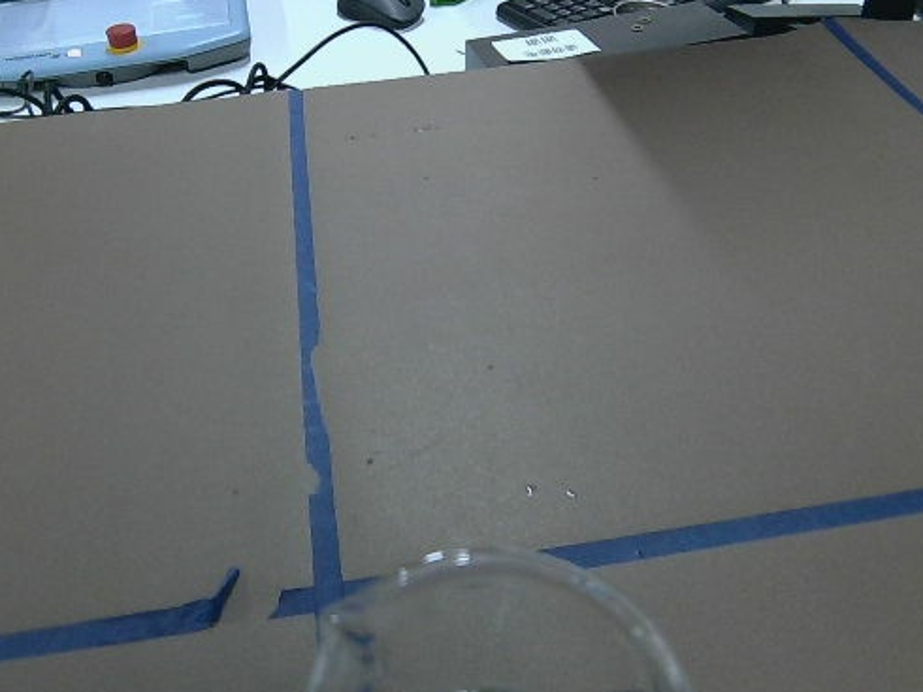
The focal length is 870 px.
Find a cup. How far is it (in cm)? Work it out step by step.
Location: (494, 632)
Edge pixels: (315, 633), (662, 633)
Size in pixels = 662 − 315 = 347 px
Physical size ≈ 11.7 cm
Depth = focal length × physical size / size in pixels = 870 × 11.7 / 347 = 29.3 cm
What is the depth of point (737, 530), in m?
0.323
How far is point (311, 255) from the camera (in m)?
0.470
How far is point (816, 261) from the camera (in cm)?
44.3
